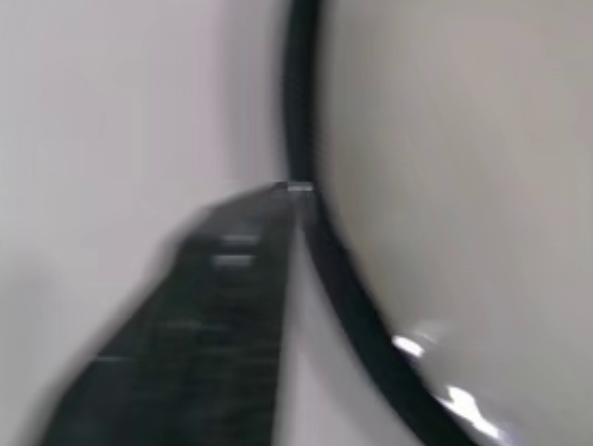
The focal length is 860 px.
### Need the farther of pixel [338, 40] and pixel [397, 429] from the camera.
Pixel [338, 40]

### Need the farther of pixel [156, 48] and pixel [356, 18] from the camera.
Pixel [356, 18]

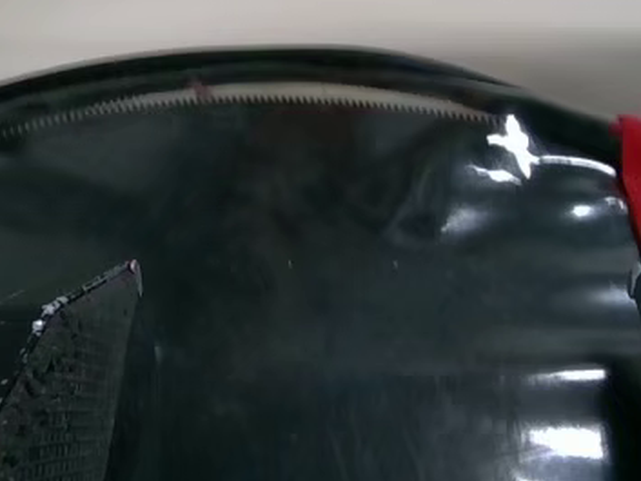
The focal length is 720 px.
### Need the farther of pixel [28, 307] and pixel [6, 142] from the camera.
Pixel [6, 142]

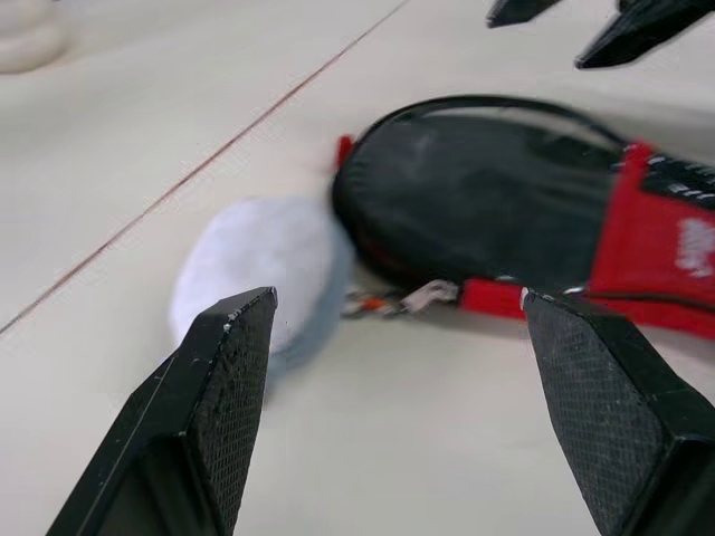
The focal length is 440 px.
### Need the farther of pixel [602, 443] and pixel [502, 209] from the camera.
Pixel [502, 209]

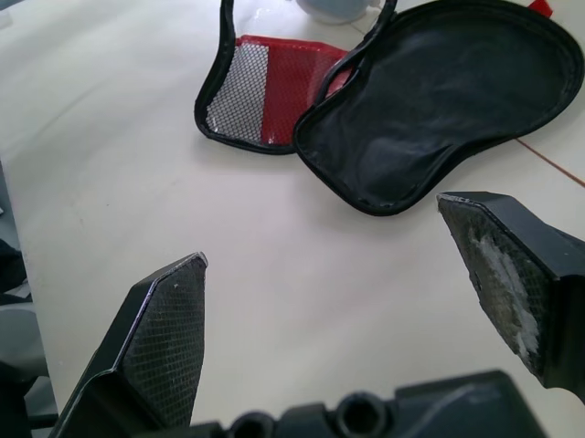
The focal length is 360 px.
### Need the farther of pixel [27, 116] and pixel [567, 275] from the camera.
Pixel [27, 116]

